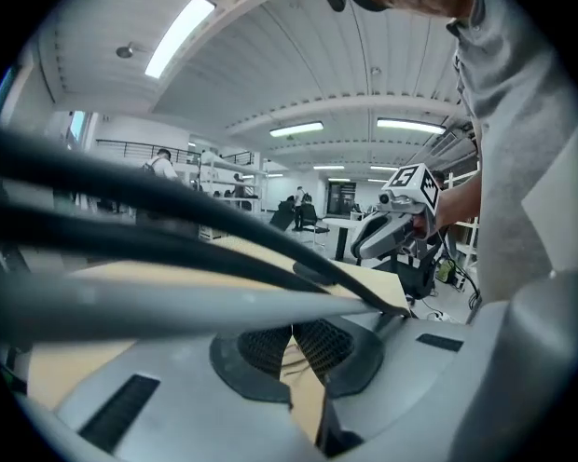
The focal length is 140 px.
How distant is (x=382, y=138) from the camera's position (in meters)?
2.723

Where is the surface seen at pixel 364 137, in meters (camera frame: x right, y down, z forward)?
(1.918, -2.349, 2.879)

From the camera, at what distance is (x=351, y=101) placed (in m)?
1.631

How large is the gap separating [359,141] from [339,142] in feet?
1.803

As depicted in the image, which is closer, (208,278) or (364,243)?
(364,243)

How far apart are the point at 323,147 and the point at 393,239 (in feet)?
14.991

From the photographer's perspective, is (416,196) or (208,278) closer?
(416,196)

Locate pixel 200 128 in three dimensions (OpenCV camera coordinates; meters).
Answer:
(-2.100, -2.449, 2.547)

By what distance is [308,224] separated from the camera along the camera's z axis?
317.1cm

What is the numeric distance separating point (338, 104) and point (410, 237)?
8.684 feet

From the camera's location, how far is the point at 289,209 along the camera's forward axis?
169.2 centimetres

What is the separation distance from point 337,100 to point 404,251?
106.32 inches

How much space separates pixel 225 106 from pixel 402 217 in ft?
10.758

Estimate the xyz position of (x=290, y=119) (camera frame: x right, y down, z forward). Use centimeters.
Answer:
(3.2, -223.2, 236.0)

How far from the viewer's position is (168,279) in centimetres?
36.5

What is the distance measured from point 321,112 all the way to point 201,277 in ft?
9.402

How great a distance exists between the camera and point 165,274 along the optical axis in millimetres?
389

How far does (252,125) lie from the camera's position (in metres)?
2.573

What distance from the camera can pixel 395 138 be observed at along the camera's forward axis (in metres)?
2.541

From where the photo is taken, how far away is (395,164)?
13.648ft
